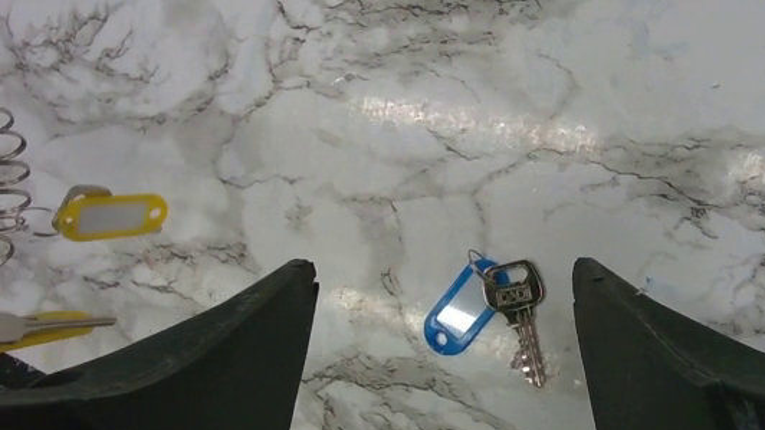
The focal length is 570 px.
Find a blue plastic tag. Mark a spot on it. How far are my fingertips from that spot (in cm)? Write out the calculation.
Where the fingertips would meet: at (440, 273), depth: about 14.9 cm
Blue plastic tag: at (462, 314), depth: about 25.0 cm
Forward = object depth - fingertip depth = 25.0 - 14.9 = 10.1 cm
Right of the fingertips: about 0.5 cm
Down from the fingertips: about 3.1 cm
Distance = sqrt(forward^2 + right^2 + down^2) = sqrt(10.1^2 + 0.5^2 + 3.1^2) = 10.6 cm
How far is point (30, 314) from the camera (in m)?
0.354
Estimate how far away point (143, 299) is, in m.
0.320
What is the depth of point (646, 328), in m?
0.095
